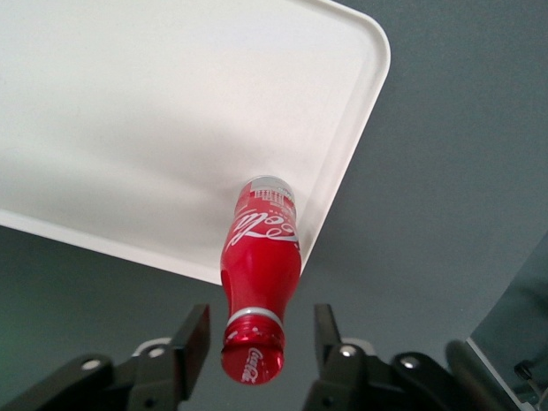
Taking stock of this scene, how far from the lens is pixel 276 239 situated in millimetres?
196

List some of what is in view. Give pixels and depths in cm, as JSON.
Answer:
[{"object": "coke bottle", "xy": [259, 274], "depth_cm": 17.3}, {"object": "tray", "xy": [124, 124], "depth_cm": 27.6}]

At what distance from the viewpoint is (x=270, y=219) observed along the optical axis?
8.40 inches

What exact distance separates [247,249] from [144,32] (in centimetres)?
18.4

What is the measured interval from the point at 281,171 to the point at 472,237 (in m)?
0.20

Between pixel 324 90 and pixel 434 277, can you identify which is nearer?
pixel 324 90

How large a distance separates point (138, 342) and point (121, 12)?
31.4cm

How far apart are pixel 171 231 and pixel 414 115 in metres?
0.24

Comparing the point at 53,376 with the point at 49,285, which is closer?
the point at 53,376

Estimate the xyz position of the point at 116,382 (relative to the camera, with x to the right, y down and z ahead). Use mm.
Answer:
(-47, 52, 101)

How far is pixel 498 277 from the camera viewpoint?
0.35m

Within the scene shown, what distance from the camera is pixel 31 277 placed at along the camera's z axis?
0.33 metres

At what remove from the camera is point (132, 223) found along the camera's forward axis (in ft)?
1.02

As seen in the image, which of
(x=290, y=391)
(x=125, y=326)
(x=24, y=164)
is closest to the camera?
(x=24, y=164)

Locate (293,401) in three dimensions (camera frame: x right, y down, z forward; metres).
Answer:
(0.024, 0.237, 0.409)

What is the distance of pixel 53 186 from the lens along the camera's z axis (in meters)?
0.29

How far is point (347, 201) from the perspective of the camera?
31.0 centimetres

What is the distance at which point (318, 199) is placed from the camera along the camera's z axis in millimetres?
304
